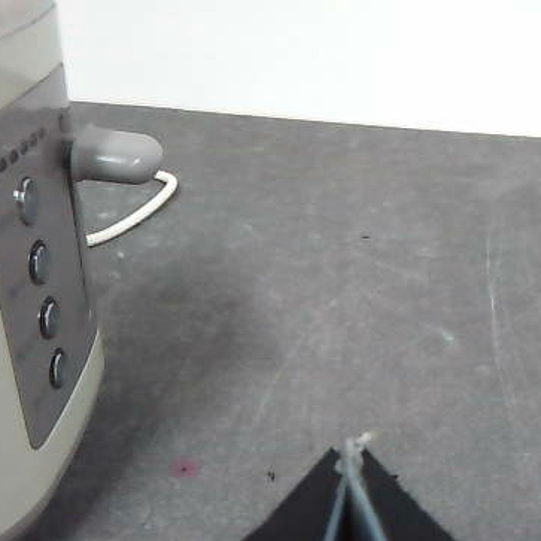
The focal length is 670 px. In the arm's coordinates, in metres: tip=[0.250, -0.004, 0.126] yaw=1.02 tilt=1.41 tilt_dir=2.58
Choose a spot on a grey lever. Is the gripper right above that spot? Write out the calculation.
Grey lever: at (108, 152)
Where the gripper would land: below the image
Error right in the image ≈ -0.091 m
Error up in the image ≈ 0.138 m
Image right, in the arm's axes = (cos(yaw), sin(yaw)) = (cos(1.02), sin(1.02)) = (0.523, 0.852)
Image up, in the arm's axes = (-sin(yaw), cos(yaw)) = (-0.852, 0.523)
Move = error right · image right + error up · image up = -0.091 · (0.523, 0.852) + 0.138 · (-0.852, 0.523) = (-0.165, -0.005) m
Goal = tip + move = (0.250, -0.004) + (-0.165, -0.005) = (0.085, -0.009) m
Length of the move = √((-0.165)² + (-0.005)²) = 0.165 m
Lined up (within 0.02 m)? 0.165 ≥ 0.02, so no
